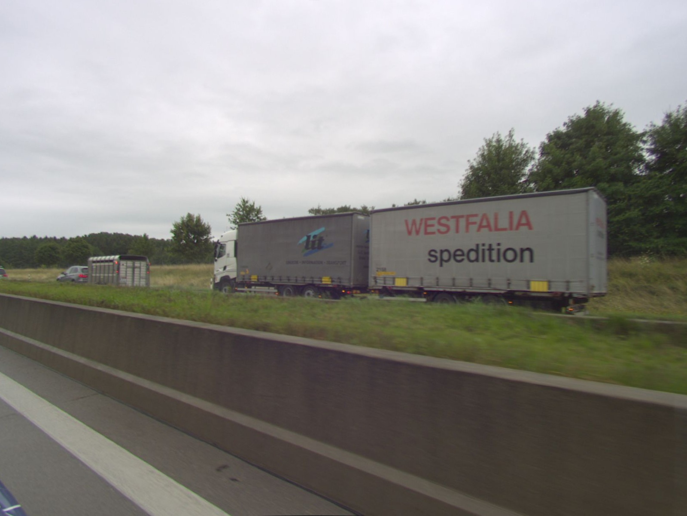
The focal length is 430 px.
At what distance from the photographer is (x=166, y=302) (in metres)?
7.43

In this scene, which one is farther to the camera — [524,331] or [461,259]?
[461,259]

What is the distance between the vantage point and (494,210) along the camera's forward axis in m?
14.6

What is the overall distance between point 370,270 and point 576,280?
23.8ft

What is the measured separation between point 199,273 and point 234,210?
13.7m

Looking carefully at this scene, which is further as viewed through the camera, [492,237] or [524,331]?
[492,237]

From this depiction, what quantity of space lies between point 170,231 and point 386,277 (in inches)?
2515

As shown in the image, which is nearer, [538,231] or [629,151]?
[538,231]

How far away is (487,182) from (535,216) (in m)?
25.6

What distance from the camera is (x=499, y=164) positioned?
131ft

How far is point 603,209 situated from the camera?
12774 millimetres

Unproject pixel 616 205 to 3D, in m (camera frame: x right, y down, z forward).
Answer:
(7.67, -1.45, 12.58)

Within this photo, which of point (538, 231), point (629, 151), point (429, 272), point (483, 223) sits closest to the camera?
point (538, 231)

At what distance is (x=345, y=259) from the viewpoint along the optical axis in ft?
59.8

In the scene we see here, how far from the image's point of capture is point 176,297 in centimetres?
787

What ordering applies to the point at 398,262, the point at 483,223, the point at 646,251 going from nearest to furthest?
the point at 646,251 → the point at 483,223 → the point at 398,262

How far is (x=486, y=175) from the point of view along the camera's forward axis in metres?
40.1

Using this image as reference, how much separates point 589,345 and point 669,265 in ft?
34.7

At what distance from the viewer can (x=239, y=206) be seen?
6001 centimetres

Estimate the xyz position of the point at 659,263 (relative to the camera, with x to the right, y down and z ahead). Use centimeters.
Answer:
(836, 14, 1193)

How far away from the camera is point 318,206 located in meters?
54.0

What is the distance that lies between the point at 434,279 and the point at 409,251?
248cm

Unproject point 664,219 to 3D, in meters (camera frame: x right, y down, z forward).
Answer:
(8.47, -1.00, 11.91)
